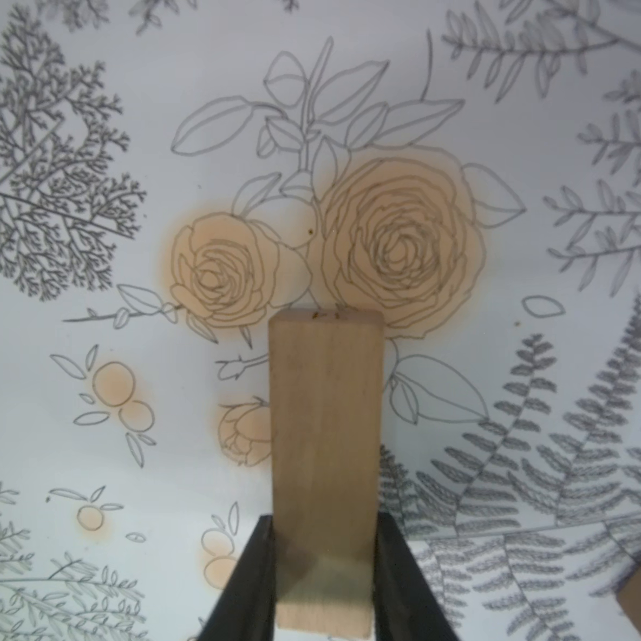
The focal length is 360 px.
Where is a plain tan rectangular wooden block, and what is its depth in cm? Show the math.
Position in the image: (327, 347)
Edge pixels: (273, 473), (377, 473)
Size in the image = 377 − 273 = 104 px
Real size ≈ 2.3 cm
Depth = focal length × real size / size in the image = 360 × 2.3 / 104 = 8.0 cm
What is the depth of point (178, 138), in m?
0.09
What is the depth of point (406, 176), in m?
0.08
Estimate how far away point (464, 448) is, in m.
0.09
